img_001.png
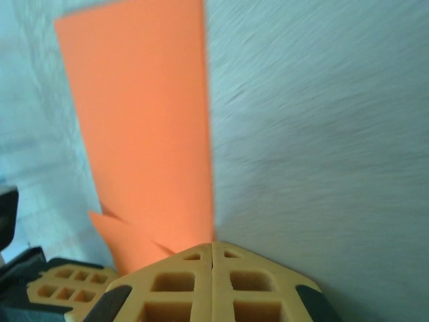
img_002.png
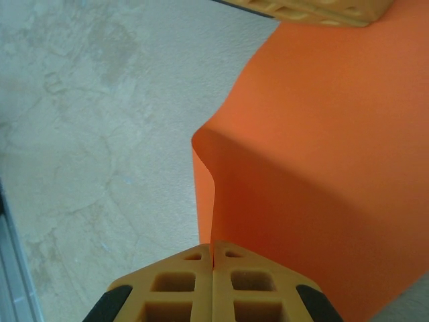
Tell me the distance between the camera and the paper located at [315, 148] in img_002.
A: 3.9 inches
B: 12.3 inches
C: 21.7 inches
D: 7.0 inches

A: 3.9 inches

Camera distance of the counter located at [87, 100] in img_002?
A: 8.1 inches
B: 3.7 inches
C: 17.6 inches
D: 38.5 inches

A: 8.1 inches

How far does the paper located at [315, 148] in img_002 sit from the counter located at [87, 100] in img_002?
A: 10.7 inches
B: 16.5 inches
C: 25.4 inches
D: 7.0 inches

D: 7.0 inches

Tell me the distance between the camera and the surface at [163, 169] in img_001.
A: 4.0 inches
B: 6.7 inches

A: 4.0 inches

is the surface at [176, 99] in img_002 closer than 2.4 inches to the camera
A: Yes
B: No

B: No

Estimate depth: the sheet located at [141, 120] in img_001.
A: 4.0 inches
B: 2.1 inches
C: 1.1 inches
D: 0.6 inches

A: 4.0 inches

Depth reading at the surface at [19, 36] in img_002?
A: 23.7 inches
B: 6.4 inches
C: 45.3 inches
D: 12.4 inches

D: 12.4 inches

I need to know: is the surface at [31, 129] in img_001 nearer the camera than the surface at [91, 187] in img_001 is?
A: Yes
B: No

B: No

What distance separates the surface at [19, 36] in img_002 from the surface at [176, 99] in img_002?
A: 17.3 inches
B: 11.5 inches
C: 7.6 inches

B: 11.5 inches

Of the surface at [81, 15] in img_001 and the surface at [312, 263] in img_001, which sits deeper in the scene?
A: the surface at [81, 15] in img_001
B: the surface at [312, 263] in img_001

A: the surface at [81, 15] in img_001

